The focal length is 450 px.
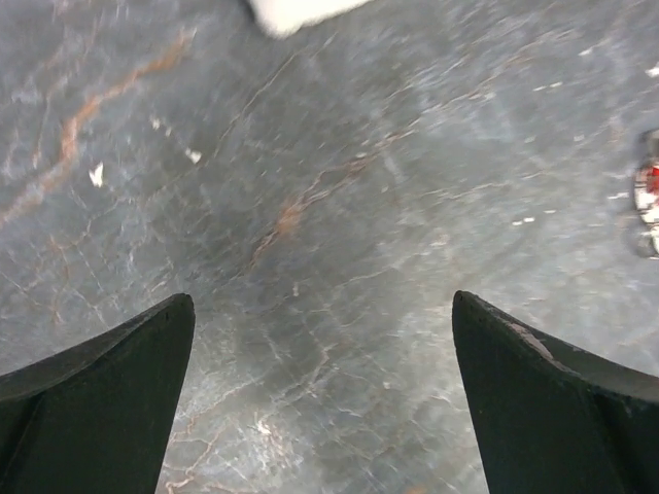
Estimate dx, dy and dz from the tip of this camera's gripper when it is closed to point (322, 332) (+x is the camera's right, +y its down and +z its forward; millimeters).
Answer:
(-1, 26, 86)

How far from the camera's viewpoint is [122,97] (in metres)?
0.22

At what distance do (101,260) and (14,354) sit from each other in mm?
61

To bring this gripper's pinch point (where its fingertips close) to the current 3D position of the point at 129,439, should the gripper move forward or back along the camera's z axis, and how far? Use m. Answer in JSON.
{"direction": "back", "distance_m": 0.048}

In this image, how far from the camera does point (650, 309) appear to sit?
0.860ft

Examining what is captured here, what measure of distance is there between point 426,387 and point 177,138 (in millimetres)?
186

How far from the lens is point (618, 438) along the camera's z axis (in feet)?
0.21

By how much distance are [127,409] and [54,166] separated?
163 millimetres

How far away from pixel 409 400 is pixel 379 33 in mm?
198

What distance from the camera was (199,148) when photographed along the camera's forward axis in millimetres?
223

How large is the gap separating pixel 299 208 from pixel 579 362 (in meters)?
0.16

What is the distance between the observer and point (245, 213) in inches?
8.94

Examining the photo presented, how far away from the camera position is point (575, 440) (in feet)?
0.25

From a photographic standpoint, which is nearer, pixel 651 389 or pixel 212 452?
pixel 651 389

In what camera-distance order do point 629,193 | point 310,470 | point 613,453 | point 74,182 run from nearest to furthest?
point 613,453, point 74,182, point 310,470, point 629,193

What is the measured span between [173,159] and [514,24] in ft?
0.65

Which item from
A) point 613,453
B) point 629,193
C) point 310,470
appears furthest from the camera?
point 629,193

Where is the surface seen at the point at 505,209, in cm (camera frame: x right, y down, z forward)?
(9.7, -2.1, 24.7)

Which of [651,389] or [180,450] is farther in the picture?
[180,450]

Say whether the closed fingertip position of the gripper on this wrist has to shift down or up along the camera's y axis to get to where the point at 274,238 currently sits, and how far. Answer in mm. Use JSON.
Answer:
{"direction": "up", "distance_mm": 24}

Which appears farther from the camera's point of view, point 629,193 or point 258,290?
point 629,193

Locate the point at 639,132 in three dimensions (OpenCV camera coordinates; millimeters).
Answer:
(180, -67, 257)

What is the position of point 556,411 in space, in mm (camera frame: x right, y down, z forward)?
(43, 31, 83)

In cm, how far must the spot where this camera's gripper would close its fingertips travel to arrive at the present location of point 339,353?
9.5

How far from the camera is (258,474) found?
23.3cm

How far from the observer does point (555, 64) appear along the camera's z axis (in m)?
0.25

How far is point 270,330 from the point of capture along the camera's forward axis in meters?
0.23
